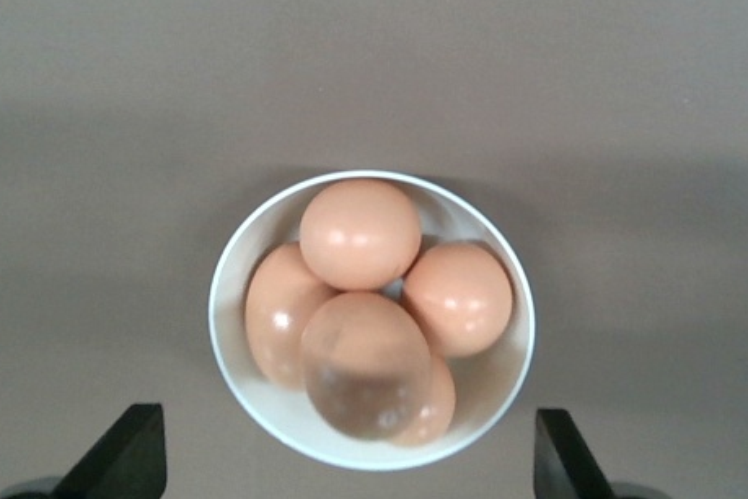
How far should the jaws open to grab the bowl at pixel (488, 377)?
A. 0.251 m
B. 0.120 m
B
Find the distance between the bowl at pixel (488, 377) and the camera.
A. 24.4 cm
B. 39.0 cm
A
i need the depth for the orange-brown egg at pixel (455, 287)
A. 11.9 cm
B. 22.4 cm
B
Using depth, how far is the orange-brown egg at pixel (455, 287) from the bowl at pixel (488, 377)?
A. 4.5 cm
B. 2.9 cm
A
